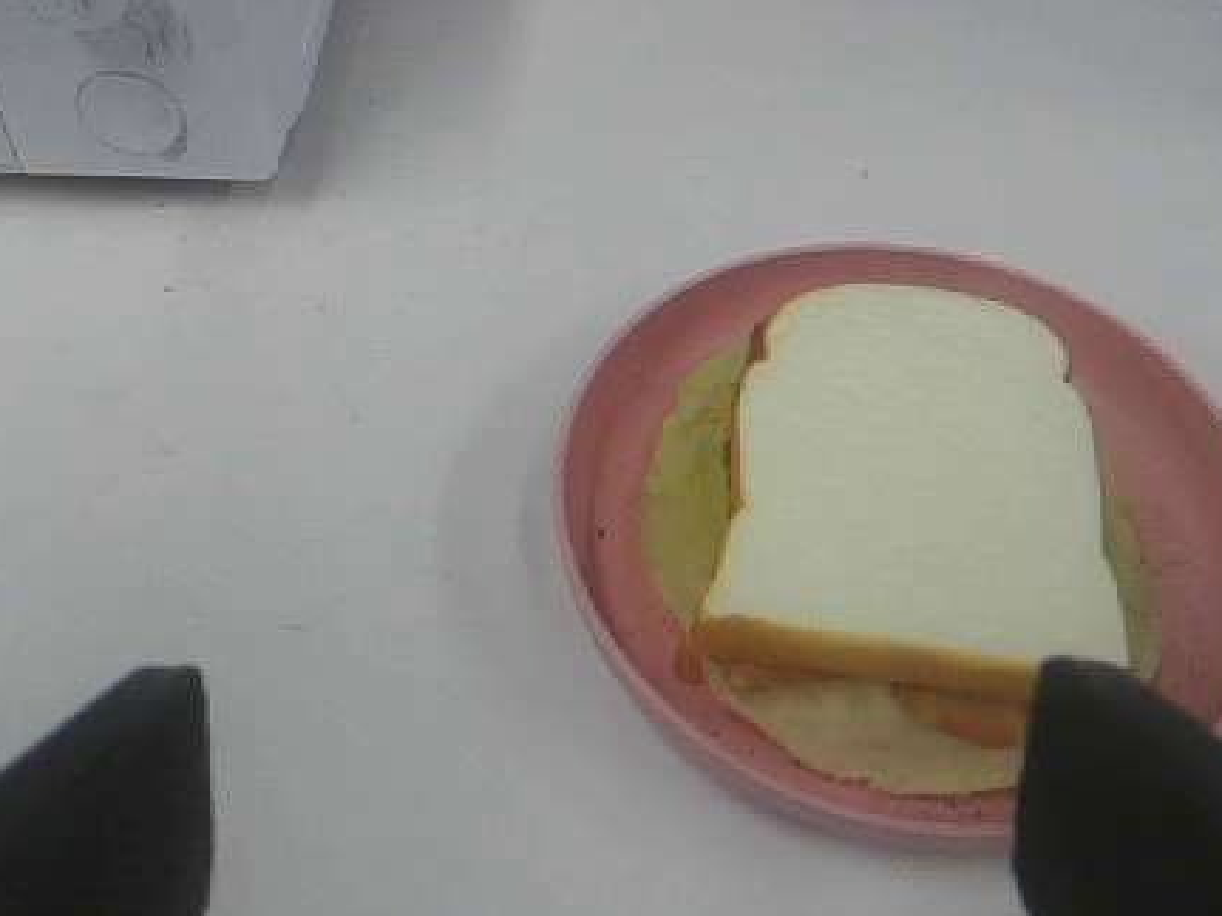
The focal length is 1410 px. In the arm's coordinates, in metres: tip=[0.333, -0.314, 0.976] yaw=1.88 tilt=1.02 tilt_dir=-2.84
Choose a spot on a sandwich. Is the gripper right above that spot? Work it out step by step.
Sandwich: at (886, 520)
Spot straight below the gripper: below the picture
Offset right in the picture ≈ 0.080 m
Offset up in the picture ≈ 0.152 m
Picture right, in the arm's axes = (cos(yaw), sin(yaw)) = (cos(1.88), sin(1.88)) = (-0.304, 0.953)
Picture up, in the arm's axes = (-sin(yaw), cos(yaw)) = (-0.953, -0.304)
Move = offset right × picture right + offset up × picture up = 0.080 × (-0.304, 0.953) + 0.152 × (-0.953, -0.304) = (-0.169, 0.030) m
New position = tip + move = (0.333, -0.314) + (-0.169, 0.030) = (0.164, -0.284) m
Distance to move = √((-0.169)² + 0.030²) = 0.172 m
Lined up (within 0.02 m)? 0.172 ≥ 0.02, so no
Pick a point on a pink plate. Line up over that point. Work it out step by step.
Pink plate: at (1200, 506)
Spot straight below the gripper: below the picture
Offset right in the picture ≈ 0.183 m
Offset up in the picture ≈ 0.180 m
Picture right, in the arm's axes = (cos(yaw), sin(yaw)) = (cos(1.88), sin(1.88)) = (-0.304, 0.953)
Picture up, in the arm's axes = (-sin(yaw), cos(yaw)) = (-0.953, -0.304)
Move = offset right × picture right + offset up × picture up = 0.183 × (-0.304, 0.953) + 0.180 × (-0.953, -0.304) = (-0.227, 0.120) m
New position = tip + move = (0.333, -0.314) + (-0.227, 0.120) = (0.106, -0.194) m
Distance to move = √((-0.227)² + 0.120²) = 0.257 m
Lined up before the move (within 0.02 m)? 0.257 ≥ 0.02, so no
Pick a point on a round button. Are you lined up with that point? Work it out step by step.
Round button: at (129, 112)
Spot straight below the gripper: below the picture
Offset right in the picture ≈ -0.158 m
Offset up in the picture ≈ 0.333 m
Picture right, in the arm's axes = (cos(yaw), sin(yaw)) = (cos(1.88), sin(1.88)) = (-0.304, 0.953)
Picture up, in the arm's axes = (-sin(yaw), cos(yaw)) = (-0.953, -0.304)
Move = offset right × picture right + offset up × picture up = -0.158 × (-0.304, 0.953) + 0.333 × (-0.953, -0.304) = (-0.269, -0.252) m
New position = tip + move = (0.333, -0.314) + (-0.269, -0.252) = (0.064, -0.566) m
Distance to move = √((-0.269)² + (-0.252)²) = 0.369 m
Lined up (within 0.02 m)? 0.369 ≥ 0.02, so no
